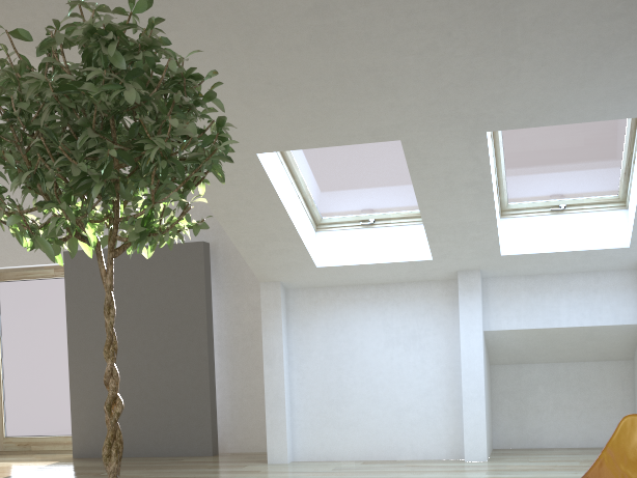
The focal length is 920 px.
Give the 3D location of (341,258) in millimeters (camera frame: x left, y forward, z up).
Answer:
(-209, 8331, -180)

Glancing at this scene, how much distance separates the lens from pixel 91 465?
29.6 ft

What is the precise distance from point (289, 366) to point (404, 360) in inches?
43.4

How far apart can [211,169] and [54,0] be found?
132 inches

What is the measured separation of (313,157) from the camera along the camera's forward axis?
24.6 feet

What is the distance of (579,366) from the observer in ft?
29.3

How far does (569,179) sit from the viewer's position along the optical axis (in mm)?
7622

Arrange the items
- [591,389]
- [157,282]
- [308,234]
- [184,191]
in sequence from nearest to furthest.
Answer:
[184,191], [308,234], [591,389], [157,282]

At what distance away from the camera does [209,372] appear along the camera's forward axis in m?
9.48

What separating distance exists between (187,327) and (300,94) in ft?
13.4

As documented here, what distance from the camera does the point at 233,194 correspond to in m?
7.32

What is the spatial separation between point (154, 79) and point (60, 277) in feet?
27.0

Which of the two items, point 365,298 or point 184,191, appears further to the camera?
point 365,298

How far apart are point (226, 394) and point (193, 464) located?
1.14m

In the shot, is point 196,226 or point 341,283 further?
point 341,283

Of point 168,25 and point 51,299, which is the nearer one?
point 168,25

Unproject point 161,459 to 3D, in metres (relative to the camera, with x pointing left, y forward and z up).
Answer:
(1.62, 9.23, -2.25)

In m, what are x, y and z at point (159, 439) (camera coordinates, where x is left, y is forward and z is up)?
(1.68, 9.53, -2.10)

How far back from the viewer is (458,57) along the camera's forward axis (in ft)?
18.9

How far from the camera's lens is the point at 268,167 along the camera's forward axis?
707cm

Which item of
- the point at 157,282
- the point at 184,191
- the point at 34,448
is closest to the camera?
the point at 184,191

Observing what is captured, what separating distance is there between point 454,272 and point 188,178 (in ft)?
20.0

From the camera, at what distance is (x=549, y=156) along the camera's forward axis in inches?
289
